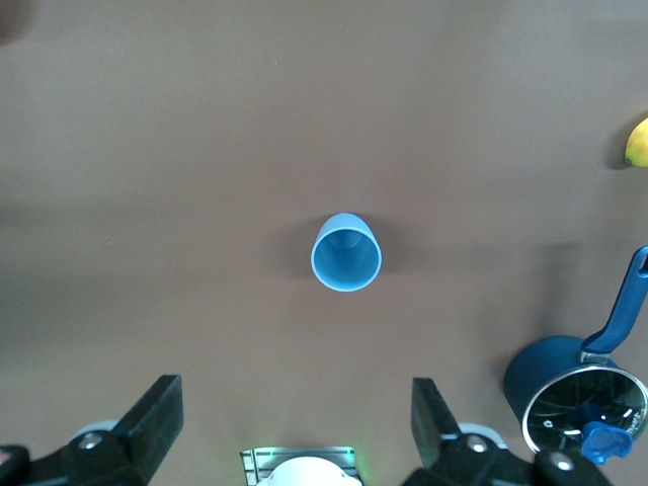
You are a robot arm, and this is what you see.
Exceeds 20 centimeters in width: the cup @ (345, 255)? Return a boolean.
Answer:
false
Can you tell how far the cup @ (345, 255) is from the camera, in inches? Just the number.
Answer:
20.6
